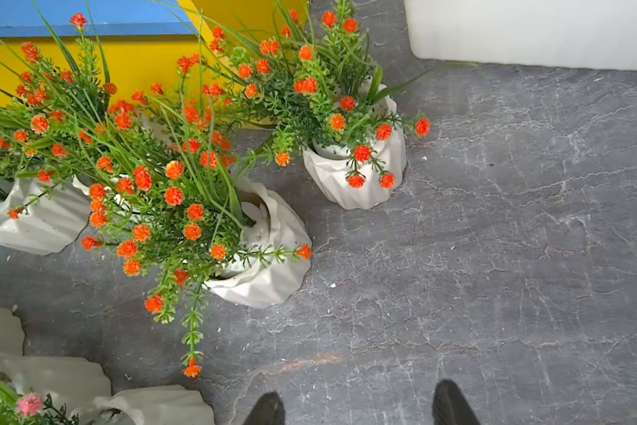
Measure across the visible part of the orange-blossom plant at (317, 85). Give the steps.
Physical span: about 9.8 cm
Endpoints: (244, 120), (373, 59)
Apparent span = sqrt((373 - 244)^2 + (120 - 59)^2) = 143 px
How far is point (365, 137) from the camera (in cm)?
21.6
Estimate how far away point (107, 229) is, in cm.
20.8
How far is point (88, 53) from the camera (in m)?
0.292
